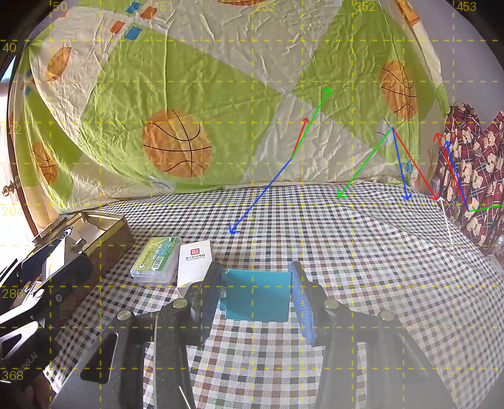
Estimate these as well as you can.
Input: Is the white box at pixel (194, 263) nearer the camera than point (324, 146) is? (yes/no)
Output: yes
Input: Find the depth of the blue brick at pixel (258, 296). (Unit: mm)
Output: 107 mm
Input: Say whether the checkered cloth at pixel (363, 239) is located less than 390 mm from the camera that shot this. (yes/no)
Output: yes
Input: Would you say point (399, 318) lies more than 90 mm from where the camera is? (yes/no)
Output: yes
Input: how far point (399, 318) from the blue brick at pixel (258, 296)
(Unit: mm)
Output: 159 mm
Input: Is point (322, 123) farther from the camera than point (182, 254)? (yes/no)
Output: yes
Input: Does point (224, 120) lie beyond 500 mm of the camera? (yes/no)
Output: no
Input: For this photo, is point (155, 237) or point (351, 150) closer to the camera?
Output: point (155, 237)
